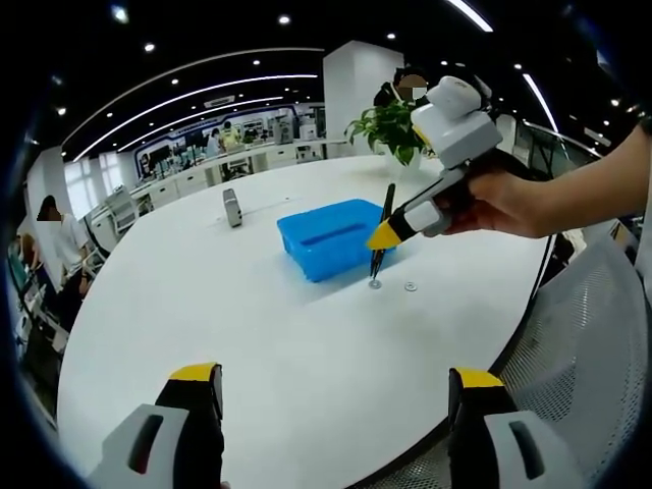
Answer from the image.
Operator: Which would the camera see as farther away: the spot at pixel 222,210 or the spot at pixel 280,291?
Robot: the spot at pixel 222,210
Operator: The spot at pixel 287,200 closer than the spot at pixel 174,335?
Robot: no
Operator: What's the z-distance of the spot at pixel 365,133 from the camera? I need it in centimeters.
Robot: 69.9 centimeters
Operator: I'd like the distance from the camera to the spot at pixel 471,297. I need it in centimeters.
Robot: 24.2 centimeters
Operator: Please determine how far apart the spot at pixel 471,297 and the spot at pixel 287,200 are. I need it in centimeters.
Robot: 50.2 centimeters
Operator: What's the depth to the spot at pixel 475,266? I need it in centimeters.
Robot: 29.3 centimeters
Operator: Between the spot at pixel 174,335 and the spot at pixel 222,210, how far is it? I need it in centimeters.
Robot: 44.9 centimeters
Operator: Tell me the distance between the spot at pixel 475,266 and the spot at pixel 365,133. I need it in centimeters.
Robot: 64.6 centimeters
